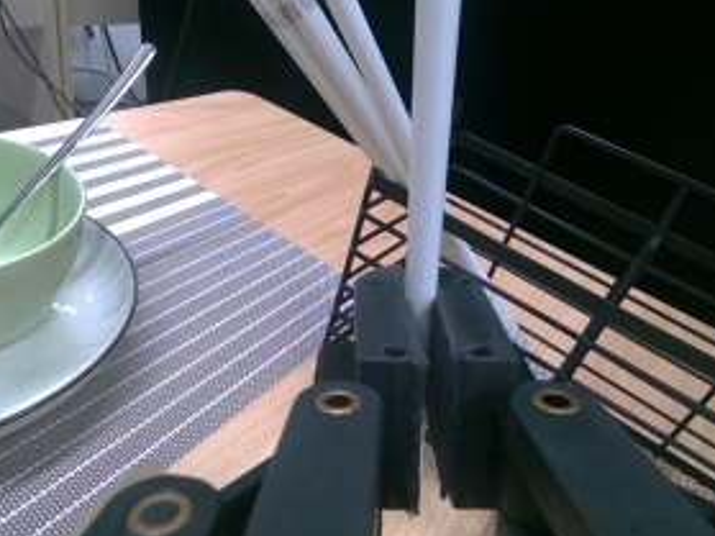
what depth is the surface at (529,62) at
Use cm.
77.8 cm
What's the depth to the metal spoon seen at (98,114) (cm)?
27.6 cm
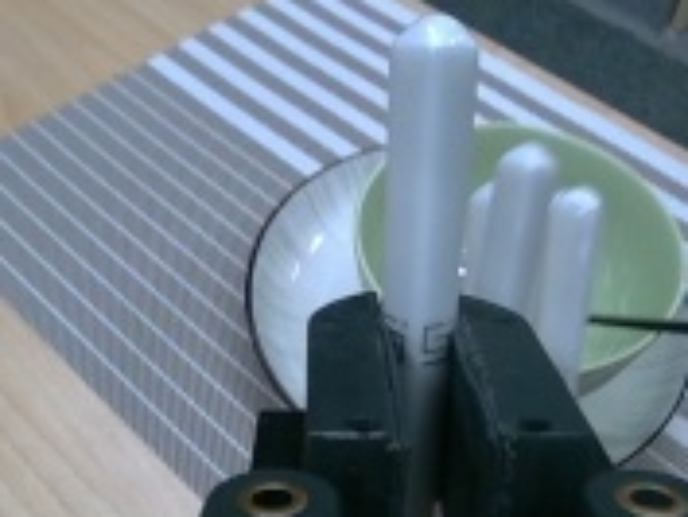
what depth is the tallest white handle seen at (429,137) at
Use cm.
8.7 cm
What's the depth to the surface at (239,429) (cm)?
33.2 cm
